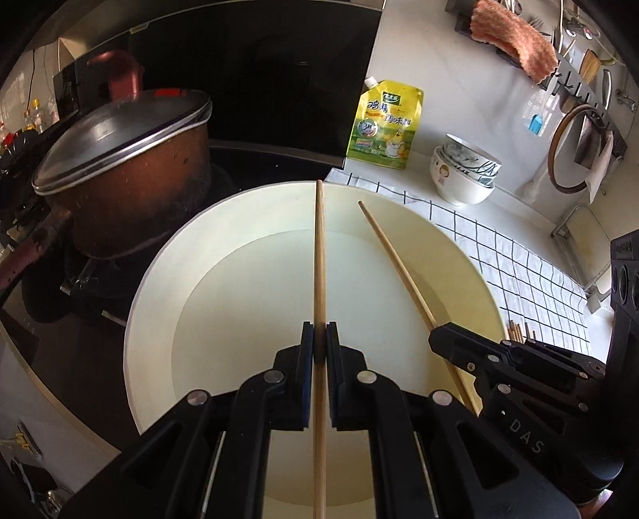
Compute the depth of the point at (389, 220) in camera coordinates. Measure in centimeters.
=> 24.3
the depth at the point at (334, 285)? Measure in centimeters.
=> 22.9
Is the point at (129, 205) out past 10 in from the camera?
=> Nope
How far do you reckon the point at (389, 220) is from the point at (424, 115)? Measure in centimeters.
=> 31.7
